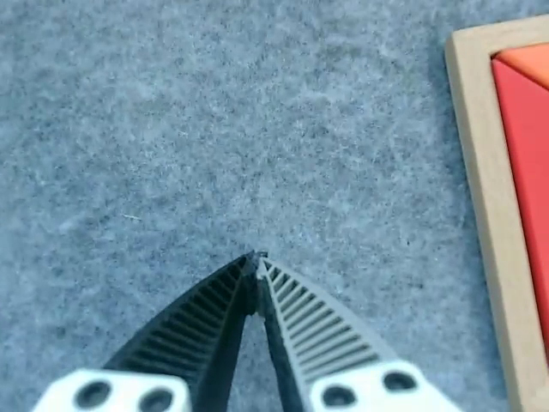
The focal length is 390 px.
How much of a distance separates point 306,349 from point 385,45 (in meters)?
0.105

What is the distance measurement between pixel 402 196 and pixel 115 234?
0.101 meters

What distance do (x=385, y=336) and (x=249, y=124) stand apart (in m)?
0.085

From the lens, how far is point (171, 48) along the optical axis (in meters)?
0.141

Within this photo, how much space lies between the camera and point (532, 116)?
0.387 ft

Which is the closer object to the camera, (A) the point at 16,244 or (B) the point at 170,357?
(B) the point at 170,357

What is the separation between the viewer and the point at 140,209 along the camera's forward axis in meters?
0.138

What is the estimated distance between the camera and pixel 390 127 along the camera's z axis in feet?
0.433

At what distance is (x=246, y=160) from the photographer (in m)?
0.136

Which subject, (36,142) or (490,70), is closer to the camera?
(490,70)

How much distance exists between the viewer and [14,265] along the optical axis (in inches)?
5.53

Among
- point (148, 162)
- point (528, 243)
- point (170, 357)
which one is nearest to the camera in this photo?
point (170, 357)

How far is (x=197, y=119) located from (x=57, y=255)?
0.070 meters

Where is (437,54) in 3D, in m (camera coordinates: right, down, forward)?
(0.056, -0.052, 0.132)

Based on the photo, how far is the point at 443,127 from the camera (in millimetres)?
130

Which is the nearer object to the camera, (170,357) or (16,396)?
(170,357)

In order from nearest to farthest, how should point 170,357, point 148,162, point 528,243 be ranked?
point 170,357 < point 528,243 < point 148,162

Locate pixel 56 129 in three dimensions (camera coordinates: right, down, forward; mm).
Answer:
(-80, -28, 143)

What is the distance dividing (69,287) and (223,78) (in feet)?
0.303

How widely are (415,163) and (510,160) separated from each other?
0.090 ft

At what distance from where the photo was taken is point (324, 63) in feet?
0.445

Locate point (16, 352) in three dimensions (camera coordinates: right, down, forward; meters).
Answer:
(-0.092, 0.052, 0.138)

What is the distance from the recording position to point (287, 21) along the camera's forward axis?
0.138 m
